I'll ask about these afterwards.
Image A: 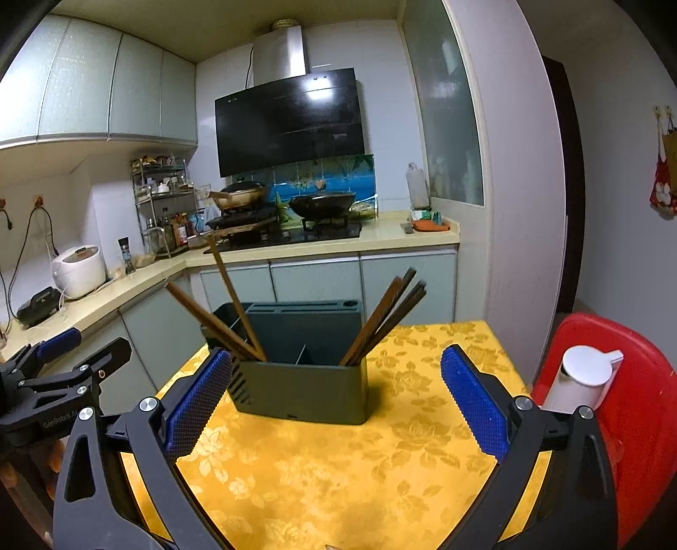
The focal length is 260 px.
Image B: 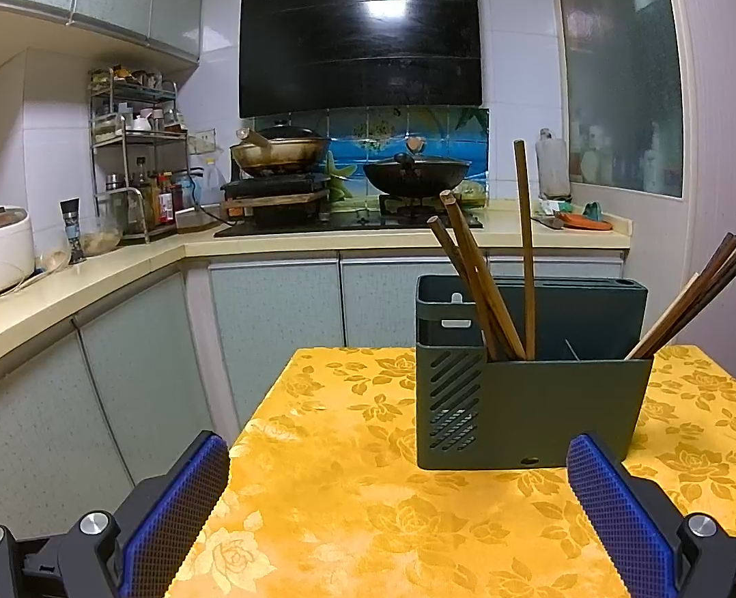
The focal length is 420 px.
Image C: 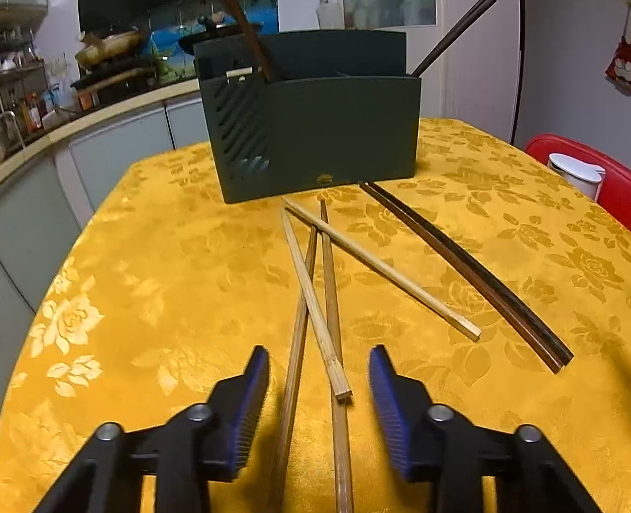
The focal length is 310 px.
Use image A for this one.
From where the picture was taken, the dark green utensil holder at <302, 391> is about 31.1 cm away.
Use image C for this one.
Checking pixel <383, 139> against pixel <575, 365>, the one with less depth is pixel <575, 365>.
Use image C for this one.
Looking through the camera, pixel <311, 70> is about 27.2 cm away.
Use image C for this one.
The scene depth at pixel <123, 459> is 5.4 cm.
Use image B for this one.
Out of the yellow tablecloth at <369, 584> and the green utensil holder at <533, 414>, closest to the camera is the yellow tablecloth.
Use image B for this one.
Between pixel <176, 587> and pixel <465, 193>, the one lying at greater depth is pixel <465, 193>.
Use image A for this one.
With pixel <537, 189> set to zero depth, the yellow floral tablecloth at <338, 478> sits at -32.3 cm.
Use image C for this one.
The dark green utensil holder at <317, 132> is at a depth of 27.4 cm.
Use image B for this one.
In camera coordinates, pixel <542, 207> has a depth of 136.9 cm.
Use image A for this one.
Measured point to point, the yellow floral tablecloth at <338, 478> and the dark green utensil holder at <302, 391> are 12.4 cm apart.
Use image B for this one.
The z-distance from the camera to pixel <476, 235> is 99.0 cm.
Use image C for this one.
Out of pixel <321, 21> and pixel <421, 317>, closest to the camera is pixel <421, 317>.
